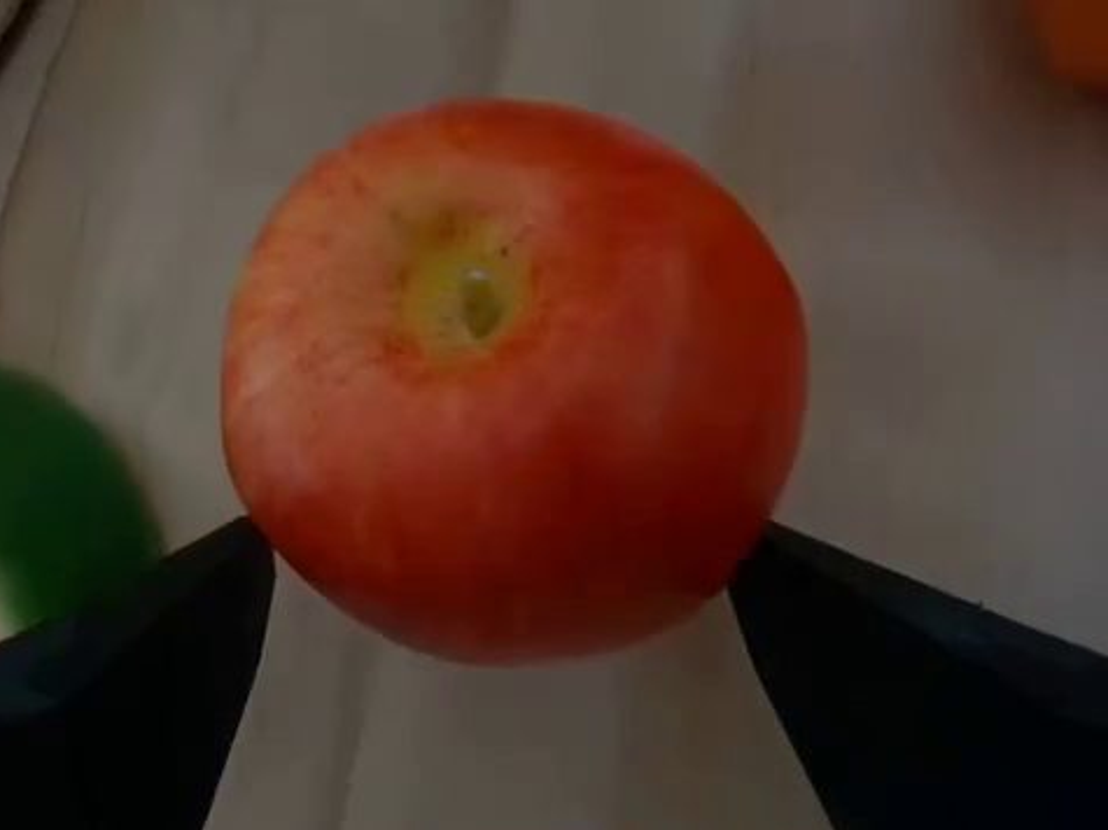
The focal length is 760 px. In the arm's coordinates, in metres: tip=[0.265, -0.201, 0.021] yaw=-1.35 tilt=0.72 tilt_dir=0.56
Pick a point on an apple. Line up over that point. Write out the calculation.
Apple: pixel (514, 364)
Going straight down, the gripper lands at: (513, 557)
Gap right in the image ≈ 0.007 m
Gap up in the image ≈ 0.015 m
Image right, in the arm's axes = (cos(yaw), sin(yaw)) = (cos(-1.35), sin(-1.35)) = (0.219, -0.976)
Image up, in the arm's axes = (-sin(yaw), cos(yaw)) = (0.976, 0.219)
Move = gap right × image right + gap up × image up = 0.007 × (0.219, -0.976) + 0.015 × (0.976, 0.219) = (0.016, -0.004) m
Target = tip + move = (0.265, -0.201) + (0.016, -0.004) = (0.281, -0.205) m
Distance to move = √(0.016² + (-0.004)²) = 0.016 m
Lined up before moving (within 0.02 m)? 0.016 < 0.02, so yes
